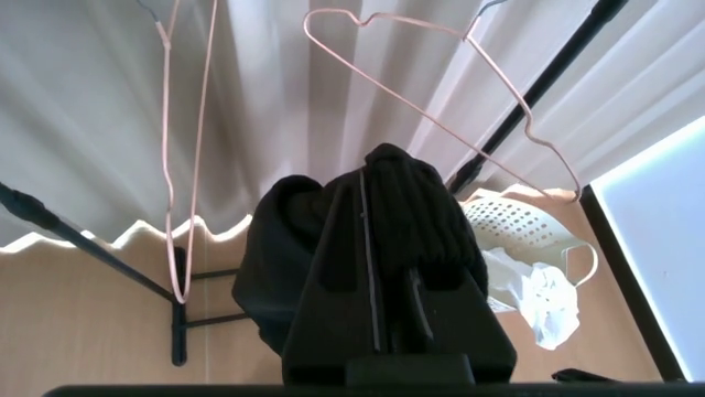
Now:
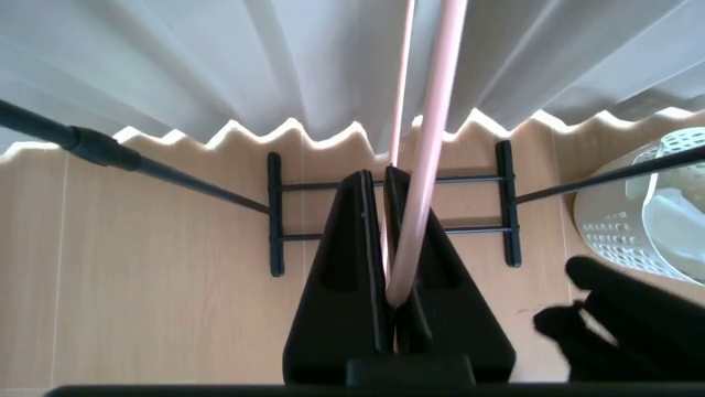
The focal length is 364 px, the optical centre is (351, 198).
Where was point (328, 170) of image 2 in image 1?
[228, 258]
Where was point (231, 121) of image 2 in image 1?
[138, 222]
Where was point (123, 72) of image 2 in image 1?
[39, 175]
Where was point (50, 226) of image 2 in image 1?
out of view
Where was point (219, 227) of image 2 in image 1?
[120, 322]
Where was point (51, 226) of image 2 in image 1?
out of view
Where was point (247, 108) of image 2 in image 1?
[153, 204]
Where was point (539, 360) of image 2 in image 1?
out of view
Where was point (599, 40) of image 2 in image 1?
[402, 142]
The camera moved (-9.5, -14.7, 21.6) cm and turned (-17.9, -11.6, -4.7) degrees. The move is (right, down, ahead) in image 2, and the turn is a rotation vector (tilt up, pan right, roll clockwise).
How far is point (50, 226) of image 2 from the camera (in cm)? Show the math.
Same point in image 1: out of view, so can't triangulate
Depth: about 122.9 cm
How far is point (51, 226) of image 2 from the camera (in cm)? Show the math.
Same point in image 1: out of view, so can't triangulate
Depth: about 122.8 cm
